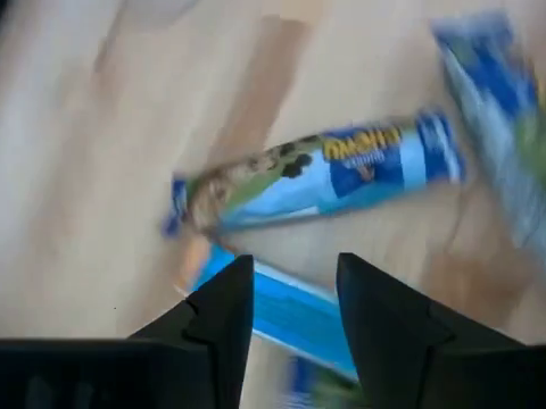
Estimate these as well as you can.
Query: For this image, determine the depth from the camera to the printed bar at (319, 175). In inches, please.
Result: Roughly 6.1 in.
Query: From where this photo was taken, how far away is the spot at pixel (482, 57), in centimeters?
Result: It's roughly 17.1 cm from the lens.
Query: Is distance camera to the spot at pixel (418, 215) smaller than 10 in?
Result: Yes.
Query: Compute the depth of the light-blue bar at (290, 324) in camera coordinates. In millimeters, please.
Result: Roughly 148 mm from the viewpoint.
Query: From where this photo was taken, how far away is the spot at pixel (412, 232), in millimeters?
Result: About 169 mm.
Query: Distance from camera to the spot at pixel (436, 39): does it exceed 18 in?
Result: No.
